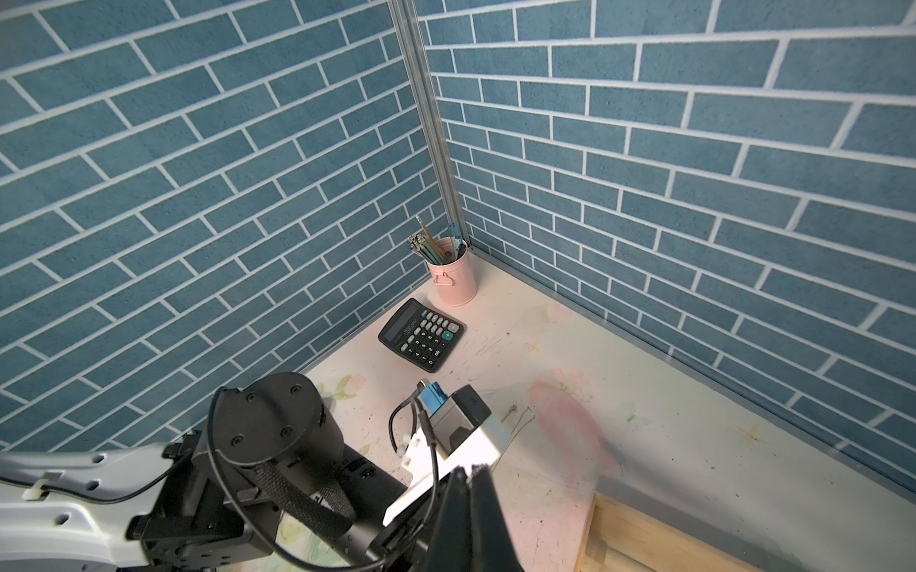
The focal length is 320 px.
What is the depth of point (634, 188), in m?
0.447
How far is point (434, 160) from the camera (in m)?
0.755
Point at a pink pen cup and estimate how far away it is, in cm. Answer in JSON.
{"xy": [453, 277], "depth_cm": 67.5}
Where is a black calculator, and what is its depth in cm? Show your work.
Location: (421, 334)
Edges: (392, 316), (450, 351)
Size in pixels = √((450 − 392)² + (351 − 316)²) = 68 px
Real size ≈ 14.8 cm
Depth = focal length × real size / size in pixels = 320 × 14.8 / 68 = 69.6 cm
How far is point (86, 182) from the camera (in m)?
0.429
